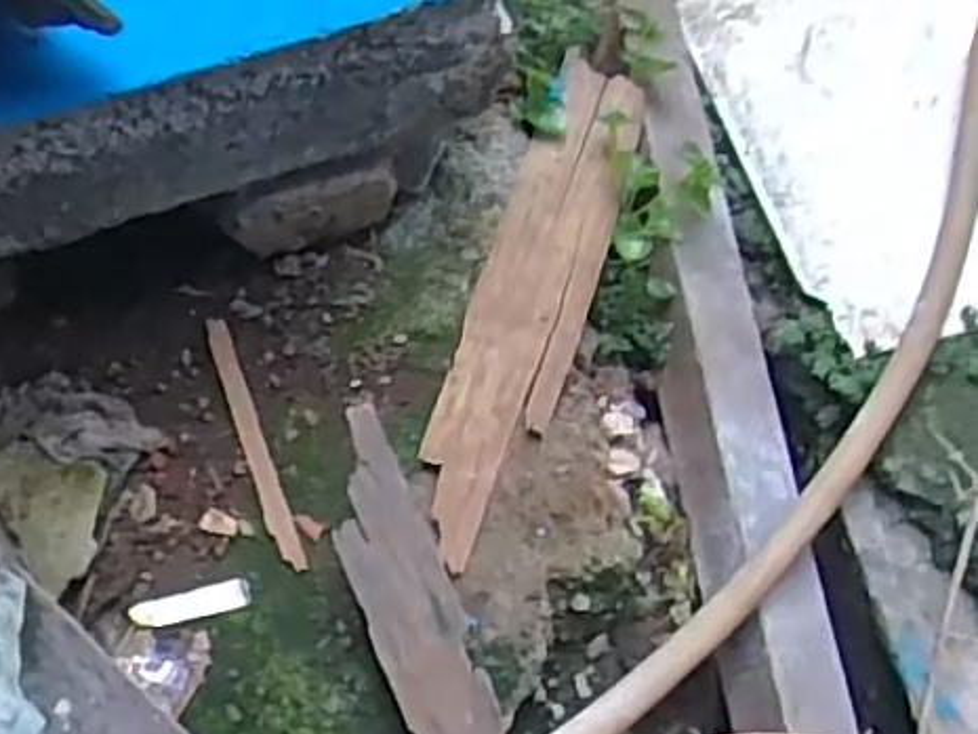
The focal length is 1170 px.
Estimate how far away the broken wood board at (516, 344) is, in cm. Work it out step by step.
Edges: (618, 75), (449, 573)
Real size ≈ 29.6 cm
Size in the image = √((618 - 449)² + (573 - 75)²) = 526 px
Depth = focal length · real size / size in the image = 1170 · 29.6 / 526 = 65.8 cm
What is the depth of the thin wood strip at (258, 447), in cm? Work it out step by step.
Edges: (208, 318), (296, 570)
Real size ≈ 14.4 cm
Size in the image = √((296 - 208)² + (570 - 318)²) = 267 px
Depth = focal length · real size / size in the image = 1170 · 14.4 / 267 = 63.1 cm
